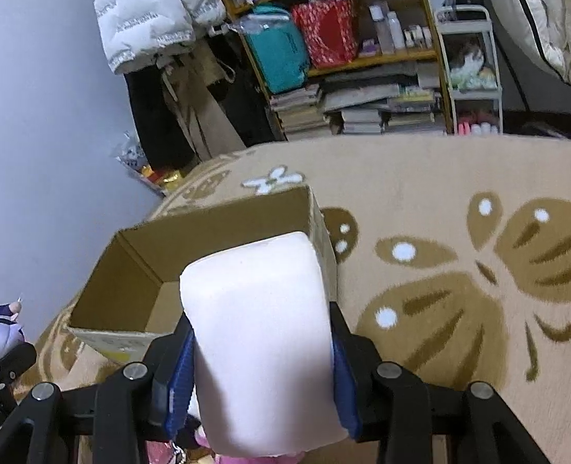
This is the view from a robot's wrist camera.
Q1. Please tell me whether the spot at pixel <195, 306> or the butterfly rug at <470, 299> is farther from the camera.
A1. The butterfly rug at <470, 299>

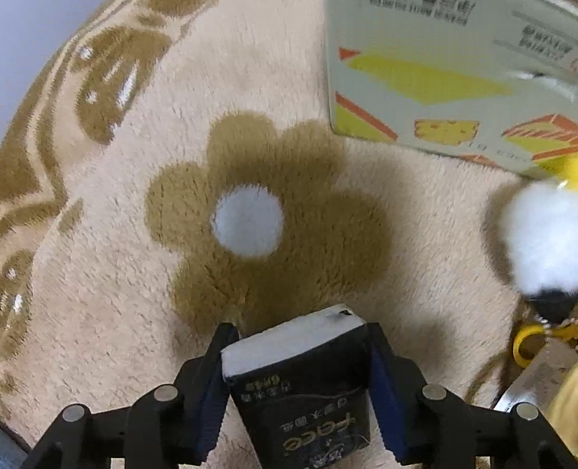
Q2. Please tell me whether the cardboard box at <472, 80> or the yellow clip at <526, 344> is farther from the camera.
A2. The yellow clip

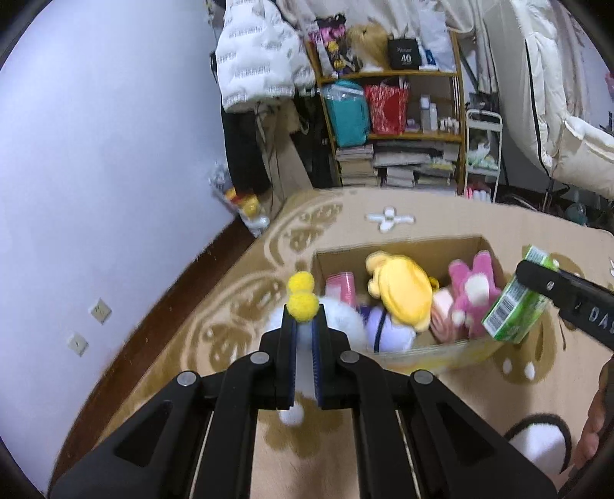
Q3. Please tell me whether the white fluffy toy at <334, 318> or the spot at pixel <227, 264> is farther from the camera.
A3. The spot at pixel <227, 264>

